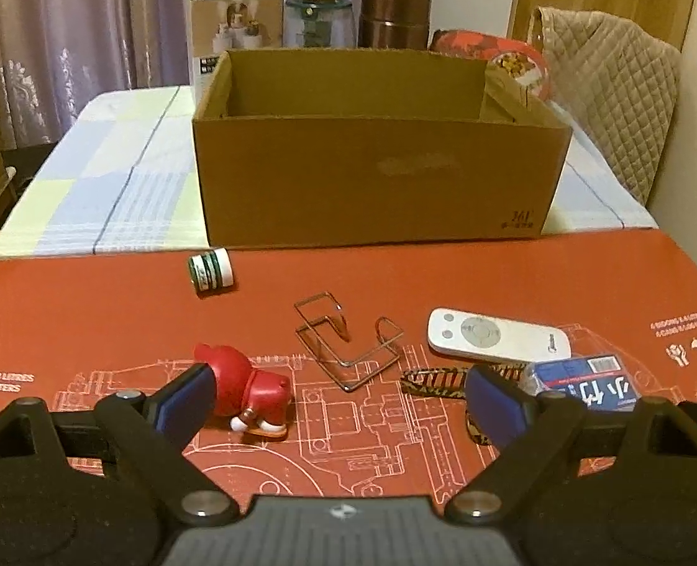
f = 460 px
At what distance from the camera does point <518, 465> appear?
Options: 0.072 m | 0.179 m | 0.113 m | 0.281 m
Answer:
0.072 m
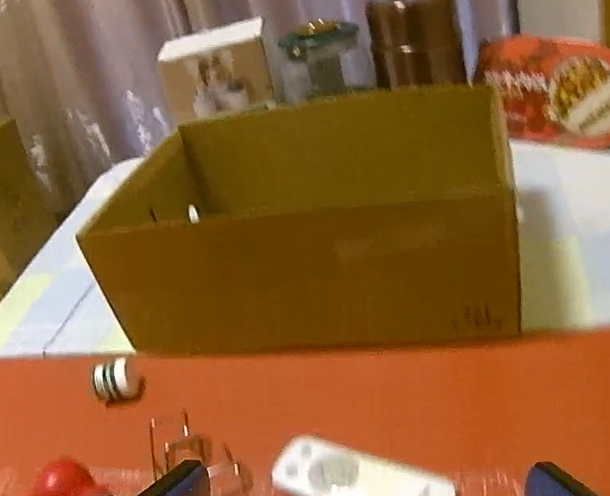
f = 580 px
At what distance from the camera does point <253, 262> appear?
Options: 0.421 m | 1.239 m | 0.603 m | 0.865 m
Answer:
0.421 m
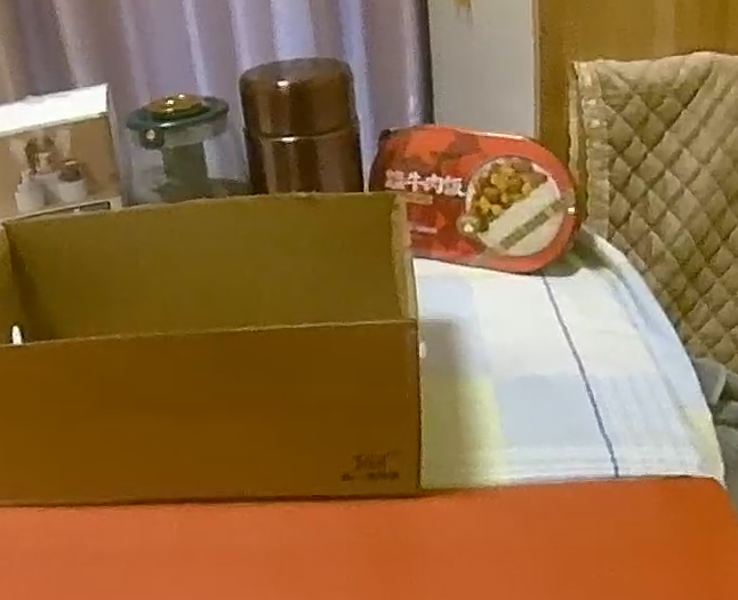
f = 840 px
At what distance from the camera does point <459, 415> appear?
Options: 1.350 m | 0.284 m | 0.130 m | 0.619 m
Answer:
0.619 m
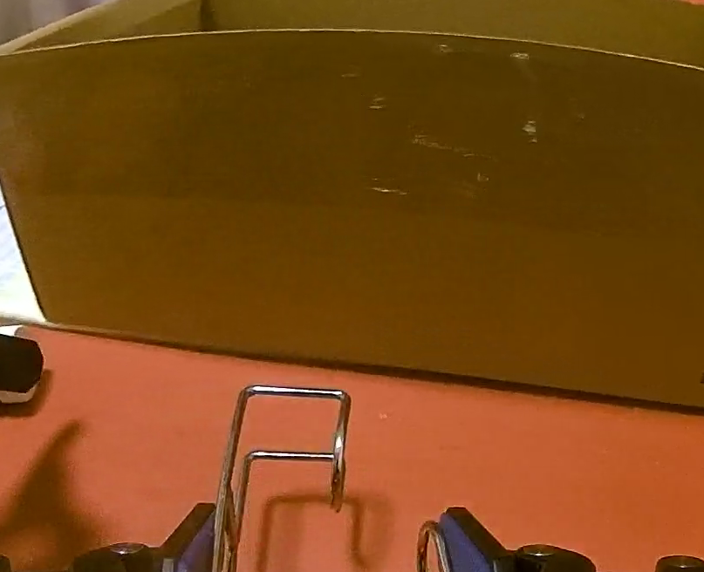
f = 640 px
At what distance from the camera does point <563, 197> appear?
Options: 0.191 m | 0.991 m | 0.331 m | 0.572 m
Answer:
0.191 m
